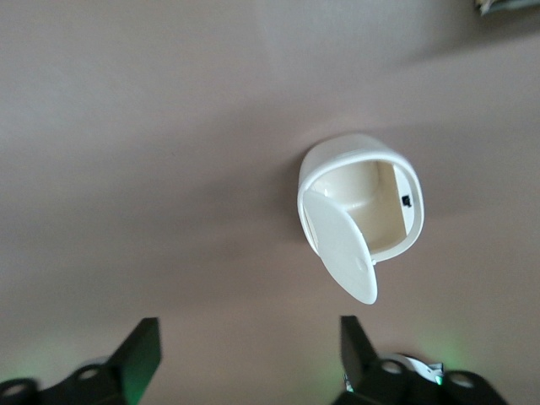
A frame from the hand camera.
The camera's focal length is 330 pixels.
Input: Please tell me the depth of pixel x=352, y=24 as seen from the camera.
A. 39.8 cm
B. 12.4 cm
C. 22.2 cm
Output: A
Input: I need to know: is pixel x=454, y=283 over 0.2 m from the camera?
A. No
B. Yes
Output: B
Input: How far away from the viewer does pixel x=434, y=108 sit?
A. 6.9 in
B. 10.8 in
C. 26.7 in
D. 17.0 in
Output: D
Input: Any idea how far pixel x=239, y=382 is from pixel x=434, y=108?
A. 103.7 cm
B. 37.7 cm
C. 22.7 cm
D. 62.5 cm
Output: D
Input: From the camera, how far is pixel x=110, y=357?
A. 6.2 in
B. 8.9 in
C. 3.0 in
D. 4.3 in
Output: D
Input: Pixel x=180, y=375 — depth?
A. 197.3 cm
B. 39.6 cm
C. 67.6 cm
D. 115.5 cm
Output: C
